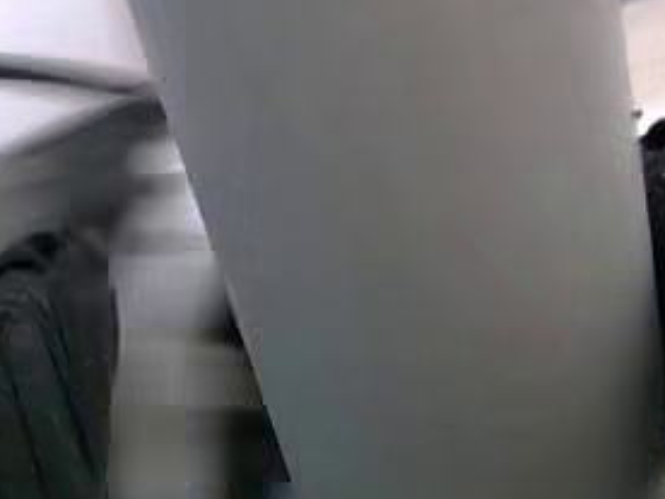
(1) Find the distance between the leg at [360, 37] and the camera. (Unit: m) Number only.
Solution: 0.062
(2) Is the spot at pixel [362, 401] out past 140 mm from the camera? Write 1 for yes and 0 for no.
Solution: 0
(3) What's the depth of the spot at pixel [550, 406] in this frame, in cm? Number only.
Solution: 7.7
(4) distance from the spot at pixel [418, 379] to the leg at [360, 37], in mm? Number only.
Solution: 27
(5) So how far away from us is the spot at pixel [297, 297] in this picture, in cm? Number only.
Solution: 7.5
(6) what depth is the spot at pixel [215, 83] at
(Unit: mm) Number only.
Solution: 68
